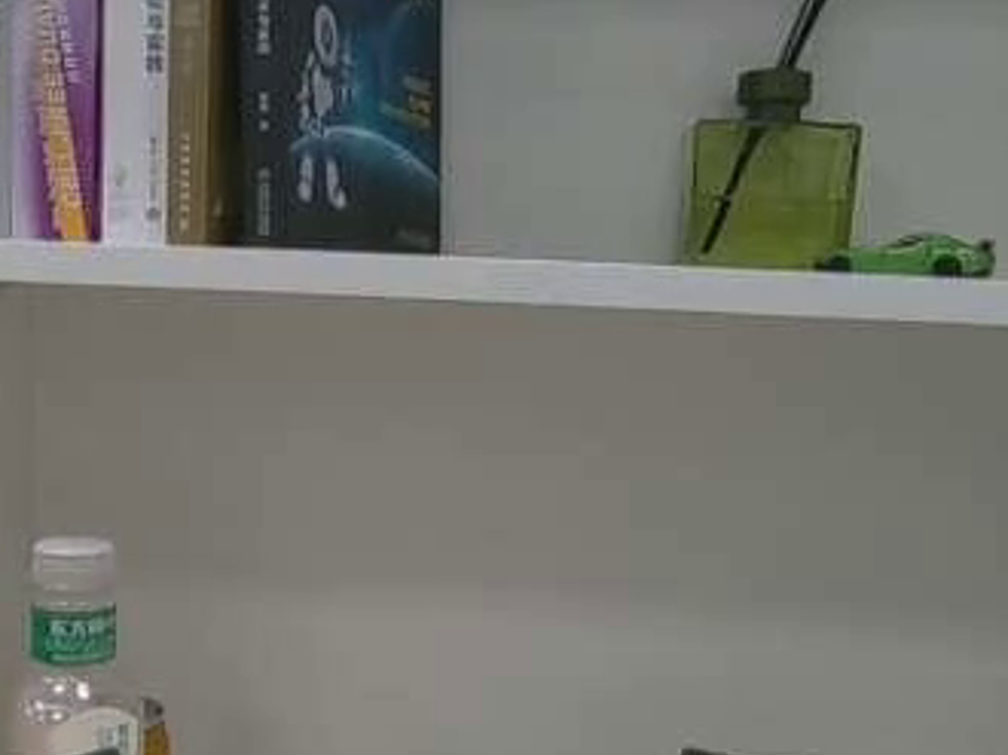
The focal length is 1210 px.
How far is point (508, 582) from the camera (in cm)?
76.2
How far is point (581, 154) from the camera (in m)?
0.714
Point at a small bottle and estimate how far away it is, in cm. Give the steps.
Location: (774, 175)
Edges: (693, 162), (857, 174)
Apparent size = sqrt((857 - 693)**2 + (174 - 162)**2) = 164 px
Real size ~ 8.9 cm
Distance = focal length * real size / apparent size = 1210 * 8.9 / 164 = 65.7 cm
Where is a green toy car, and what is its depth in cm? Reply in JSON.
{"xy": [924, 252], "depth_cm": 56.3}
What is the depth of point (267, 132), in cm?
54.7
